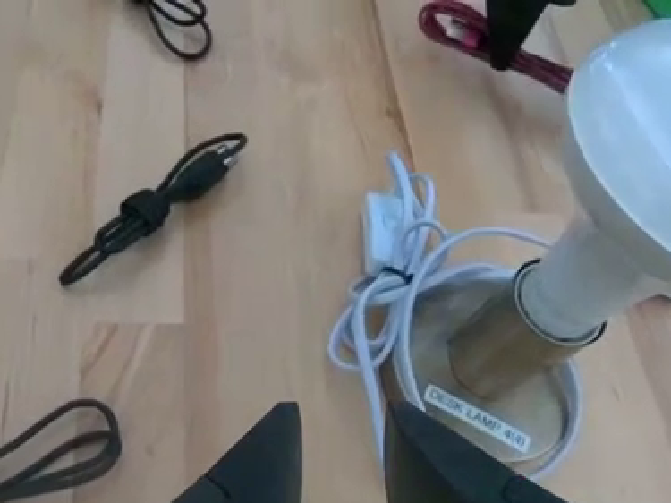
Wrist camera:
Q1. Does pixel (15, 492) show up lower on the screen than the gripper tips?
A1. yes

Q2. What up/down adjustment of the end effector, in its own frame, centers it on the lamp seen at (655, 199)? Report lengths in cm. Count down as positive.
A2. -3.6

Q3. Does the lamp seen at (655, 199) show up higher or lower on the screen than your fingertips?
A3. higher

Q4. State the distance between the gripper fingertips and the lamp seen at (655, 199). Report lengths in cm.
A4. 9.4

